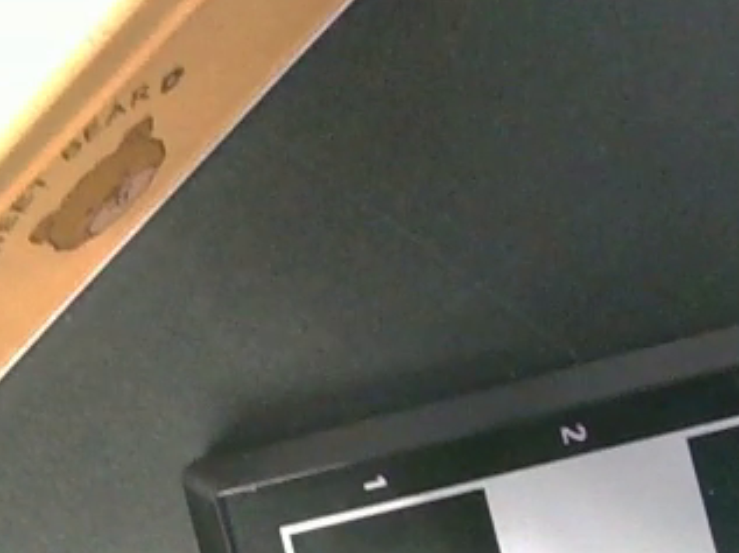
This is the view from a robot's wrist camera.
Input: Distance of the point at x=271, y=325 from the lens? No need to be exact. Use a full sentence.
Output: The distance between the lens and the point at x=271, y=325 is 161 mm.
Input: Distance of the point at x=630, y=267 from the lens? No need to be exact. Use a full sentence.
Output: The distance between the lens and the point at x=630, y=267 is 157 mm.
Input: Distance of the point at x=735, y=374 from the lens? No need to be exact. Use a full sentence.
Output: The distance between the lens and the point at x=735, y=374 is 139 mm.
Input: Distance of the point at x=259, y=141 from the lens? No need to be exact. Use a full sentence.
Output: The distance between the lens and the point at x=259, y=141 is 163 mm.
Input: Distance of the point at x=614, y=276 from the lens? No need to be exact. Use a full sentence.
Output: The distance between the lens and the point at x=614, y=276 is 157 mm.
